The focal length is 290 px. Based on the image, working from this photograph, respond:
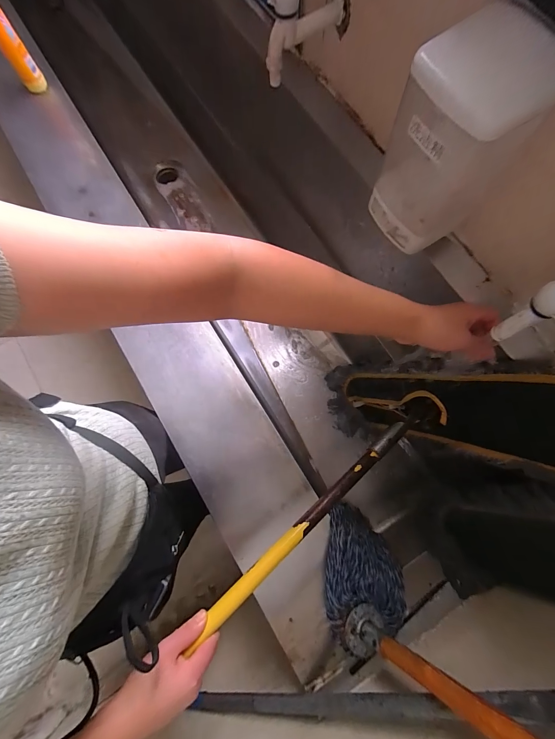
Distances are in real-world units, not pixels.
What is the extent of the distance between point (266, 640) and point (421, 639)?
39.3cm

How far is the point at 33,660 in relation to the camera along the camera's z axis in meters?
0.172

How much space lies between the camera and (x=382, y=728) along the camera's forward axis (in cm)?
40.4

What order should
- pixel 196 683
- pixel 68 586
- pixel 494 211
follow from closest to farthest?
pixel 68 586 → pixel 196 683 → pixel 494 211

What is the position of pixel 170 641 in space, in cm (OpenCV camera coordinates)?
(-13.2, 33.9, 34.5)

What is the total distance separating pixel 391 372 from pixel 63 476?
0.597 metres

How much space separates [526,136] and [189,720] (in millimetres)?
1163

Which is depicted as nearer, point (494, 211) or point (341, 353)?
point (494, 211)

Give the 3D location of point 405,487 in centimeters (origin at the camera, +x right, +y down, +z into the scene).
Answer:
(34.7, 32.6, 77.9)

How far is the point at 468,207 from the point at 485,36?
15.4 centimetres

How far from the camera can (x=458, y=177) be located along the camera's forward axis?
0.358m

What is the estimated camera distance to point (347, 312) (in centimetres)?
33.3

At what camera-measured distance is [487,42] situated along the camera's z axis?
273mm

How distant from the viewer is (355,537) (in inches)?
21.62

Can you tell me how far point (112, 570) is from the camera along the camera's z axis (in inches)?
13.34

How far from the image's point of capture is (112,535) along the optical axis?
0.319 m

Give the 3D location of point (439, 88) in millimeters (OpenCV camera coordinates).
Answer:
(142, -244, 270)

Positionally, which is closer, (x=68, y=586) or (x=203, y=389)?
(x=68, y=586)

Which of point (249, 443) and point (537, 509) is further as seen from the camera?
point (249, 443)

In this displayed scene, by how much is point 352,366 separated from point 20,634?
0.771 meters

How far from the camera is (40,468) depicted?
0.194 metres

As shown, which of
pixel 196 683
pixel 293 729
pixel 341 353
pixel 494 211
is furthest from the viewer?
pixel 341 353

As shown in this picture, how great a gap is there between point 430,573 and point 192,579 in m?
0.737
